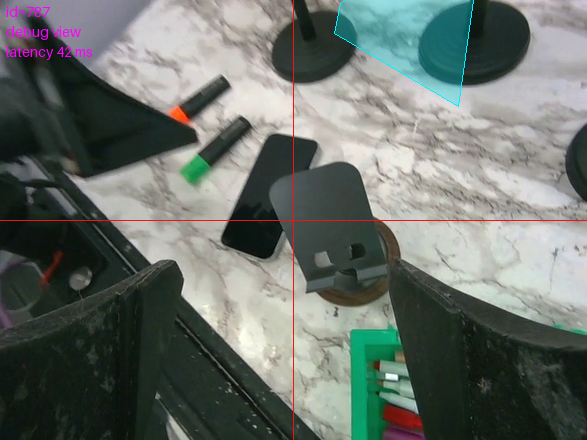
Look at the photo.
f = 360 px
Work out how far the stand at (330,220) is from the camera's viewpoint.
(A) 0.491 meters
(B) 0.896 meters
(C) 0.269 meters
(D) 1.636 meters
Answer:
(C)
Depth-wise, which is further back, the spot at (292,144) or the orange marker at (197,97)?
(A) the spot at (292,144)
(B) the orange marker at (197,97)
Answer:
(B)
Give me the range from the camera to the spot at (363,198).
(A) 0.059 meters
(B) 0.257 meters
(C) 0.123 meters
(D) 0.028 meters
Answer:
(B)
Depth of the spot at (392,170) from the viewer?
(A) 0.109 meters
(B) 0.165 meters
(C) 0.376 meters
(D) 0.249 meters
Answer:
(C)
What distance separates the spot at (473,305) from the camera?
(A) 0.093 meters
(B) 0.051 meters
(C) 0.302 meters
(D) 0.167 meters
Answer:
(A)
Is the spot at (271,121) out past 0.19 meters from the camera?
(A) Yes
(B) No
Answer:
(A)
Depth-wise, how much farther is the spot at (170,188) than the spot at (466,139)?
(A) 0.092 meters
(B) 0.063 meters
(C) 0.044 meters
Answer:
(A)
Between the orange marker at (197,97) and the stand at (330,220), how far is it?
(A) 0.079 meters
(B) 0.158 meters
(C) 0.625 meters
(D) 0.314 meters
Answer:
(D)
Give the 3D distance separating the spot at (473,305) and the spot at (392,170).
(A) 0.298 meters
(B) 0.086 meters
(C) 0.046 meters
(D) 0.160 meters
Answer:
(A)
